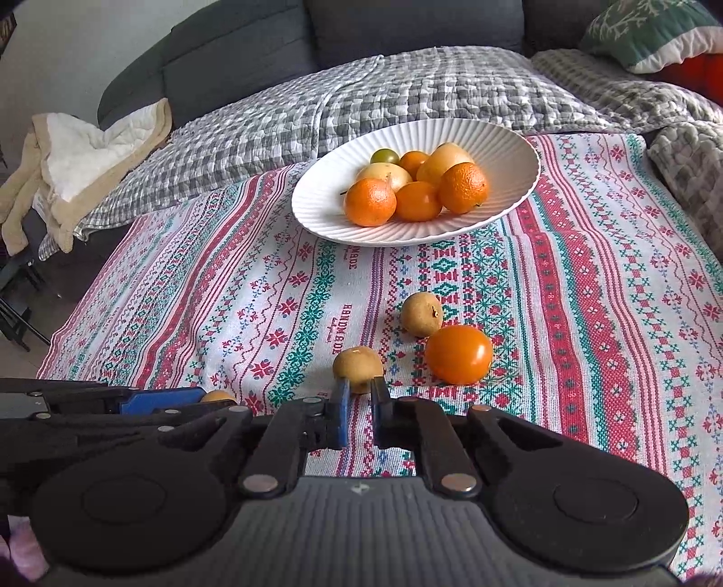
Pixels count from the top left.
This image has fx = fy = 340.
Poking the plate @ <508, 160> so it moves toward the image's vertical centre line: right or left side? Right.
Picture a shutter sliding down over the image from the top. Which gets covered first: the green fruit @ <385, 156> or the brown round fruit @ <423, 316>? The green fruit.
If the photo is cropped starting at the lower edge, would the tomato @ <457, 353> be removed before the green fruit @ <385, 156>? Yes.
